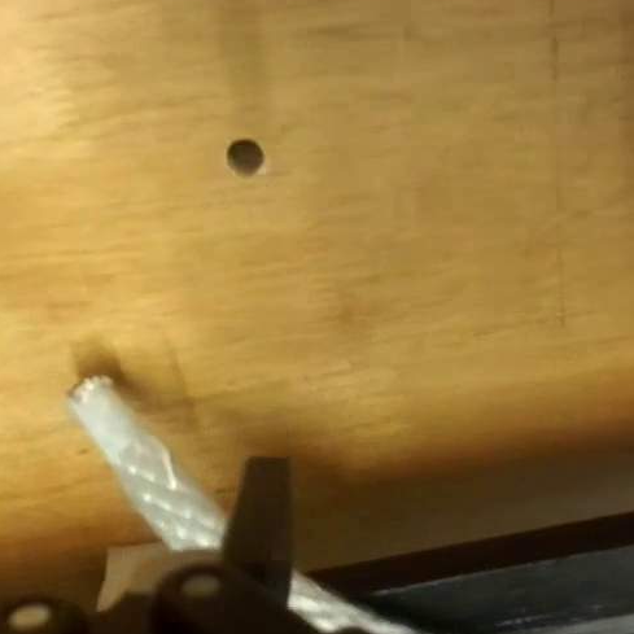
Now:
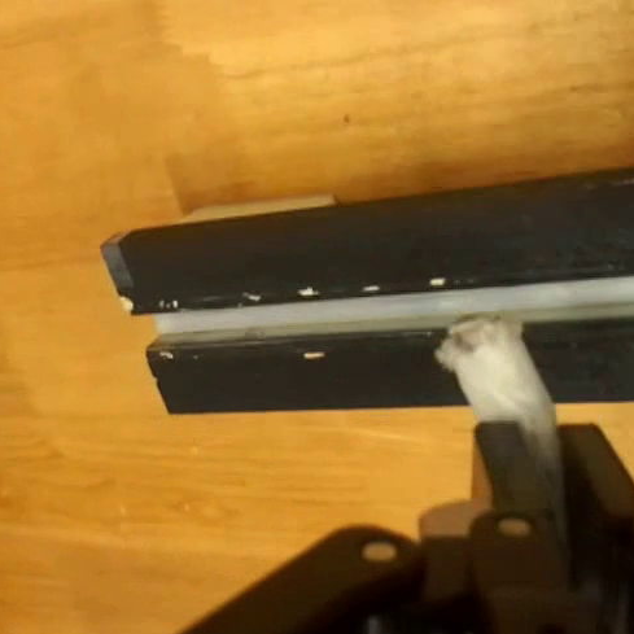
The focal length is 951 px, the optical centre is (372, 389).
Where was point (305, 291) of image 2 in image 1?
out of view
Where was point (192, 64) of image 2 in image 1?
out of view
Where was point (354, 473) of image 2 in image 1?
out of view
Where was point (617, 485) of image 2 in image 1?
on the gripper
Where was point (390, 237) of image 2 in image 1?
out of view
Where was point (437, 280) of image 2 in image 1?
out of view
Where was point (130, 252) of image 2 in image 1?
out of view
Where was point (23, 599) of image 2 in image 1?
out of view
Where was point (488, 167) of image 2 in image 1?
out of view
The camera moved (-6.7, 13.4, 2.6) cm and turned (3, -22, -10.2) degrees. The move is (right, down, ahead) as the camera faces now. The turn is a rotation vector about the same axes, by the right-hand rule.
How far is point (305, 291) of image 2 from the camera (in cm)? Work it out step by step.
Same point in image 1: out of view, so can't triangulate
Estimated depth ≈ 30.0 cm
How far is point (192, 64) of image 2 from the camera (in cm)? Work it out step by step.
Same point in image 1: out of view, so can't triangulate
Estimated depth ≈ 33.9 cm
